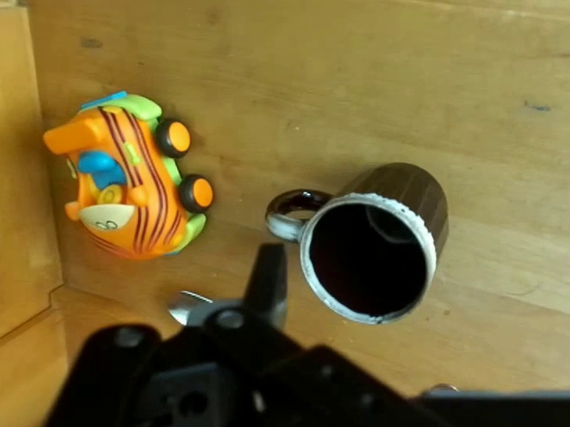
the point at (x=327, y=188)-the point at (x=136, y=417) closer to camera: the point at (x=136, y=417)
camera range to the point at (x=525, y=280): 36 cm
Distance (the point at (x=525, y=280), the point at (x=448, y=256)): 5 cm
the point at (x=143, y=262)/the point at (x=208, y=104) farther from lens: the point at (x=143, y=262)
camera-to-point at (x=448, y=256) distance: 38 cm
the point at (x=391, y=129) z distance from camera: 36 cm
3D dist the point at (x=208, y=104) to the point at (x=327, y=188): 10 cm
